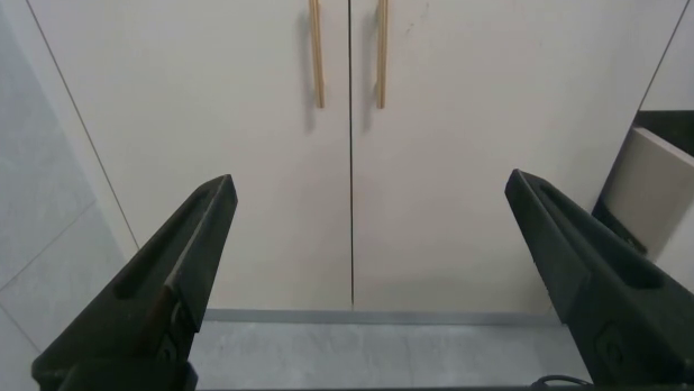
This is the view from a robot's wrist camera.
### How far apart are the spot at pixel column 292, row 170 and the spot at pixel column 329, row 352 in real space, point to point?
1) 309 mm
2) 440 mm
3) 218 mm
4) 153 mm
2)

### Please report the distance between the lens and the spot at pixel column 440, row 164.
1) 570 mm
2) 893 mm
1)

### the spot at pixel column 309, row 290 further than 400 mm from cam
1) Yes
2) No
1)

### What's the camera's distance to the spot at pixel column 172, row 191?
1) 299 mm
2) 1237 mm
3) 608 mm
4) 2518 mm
3)

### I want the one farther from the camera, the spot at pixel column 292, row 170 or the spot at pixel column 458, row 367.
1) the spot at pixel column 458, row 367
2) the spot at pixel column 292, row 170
1)

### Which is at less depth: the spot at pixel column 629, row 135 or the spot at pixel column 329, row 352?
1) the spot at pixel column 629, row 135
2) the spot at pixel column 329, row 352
1)

